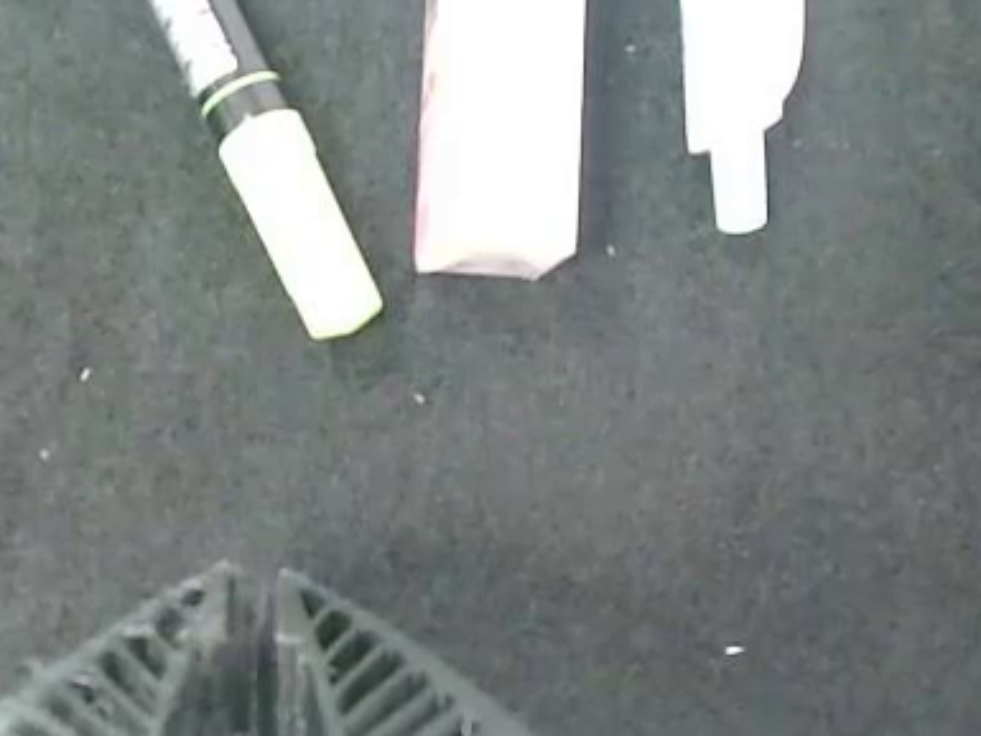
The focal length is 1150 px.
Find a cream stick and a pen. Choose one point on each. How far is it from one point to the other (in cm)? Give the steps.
Cream stick: pixel (505, 52), depth ≈ 12.9 cm
Pen: pixel (740, 16), depth ≈ 14.0 cm
Gap in the image plane ≈ 3.1 cm
Depth gap = 14.0 - 12.9 = 1.1 cm
Distance = √(gap in the image plane² + depth gap²) = √(3.1² + 1.1²) = 3.3 cm
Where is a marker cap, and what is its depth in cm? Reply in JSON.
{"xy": [301, 225], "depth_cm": 13.5}
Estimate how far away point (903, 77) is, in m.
0.143
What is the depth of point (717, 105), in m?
0.142
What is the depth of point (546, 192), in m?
0.131
